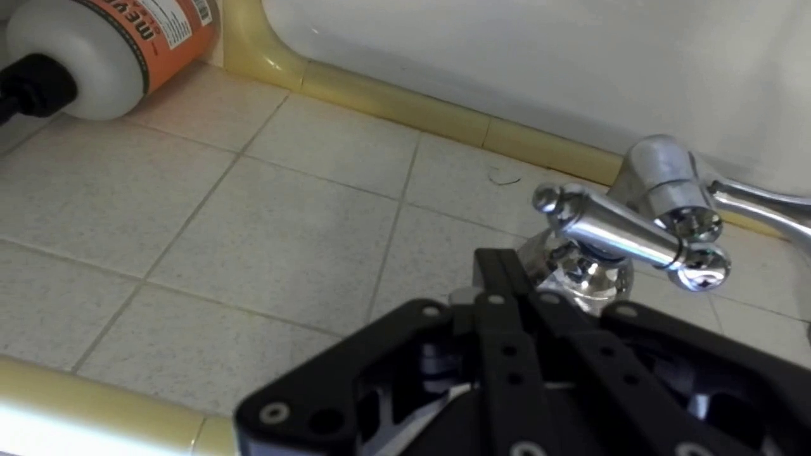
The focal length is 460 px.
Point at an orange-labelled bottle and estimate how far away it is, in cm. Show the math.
Position in the image: (117, 54)
Endpoints: (9, 62), (192, 62)
Apparent span = 192 - 9 = 183 px
True span: about 10.1 cm
Distance from the camera = focal length * true span / apparent span = 460 * 10.1 / 183 = 25.4 cm
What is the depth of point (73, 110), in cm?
25.9
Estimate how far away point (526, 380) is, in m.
0.088
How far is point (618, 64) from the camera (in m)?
0.358
